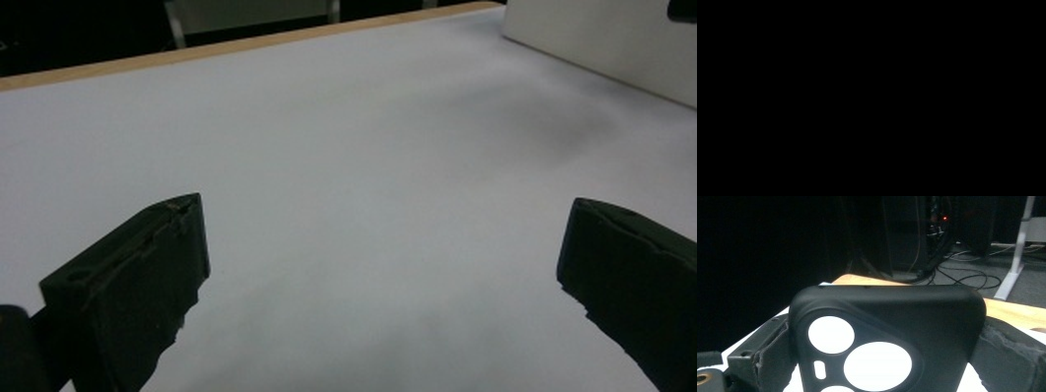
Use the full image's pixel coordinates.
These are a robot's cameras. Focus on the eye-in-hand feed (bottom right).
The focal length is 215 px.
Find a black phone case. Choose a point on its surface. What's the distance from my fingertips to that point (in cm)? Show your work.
Where the fingertips would meet: pixel (878, 326), depth ≈ 11.2 cm
Black phone case: pixel (884, 363), depth ≈ 8.8 cm
Forward = object depth − fingertip depth = 8.8 − 11.2 = -2.4 cm
Right of the fingertips ≈ 0.1 cm
Down from the fingertips ≈ 1.4 cm
Straight-line distance = √(forward² + right² + down²) = √((-2.4)² + 0.1² + 1.4²) = 2.8 cm
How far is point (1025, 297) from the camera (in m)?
1.34
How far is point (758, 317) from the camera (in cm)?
112.2
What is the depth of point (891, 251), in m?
1.66
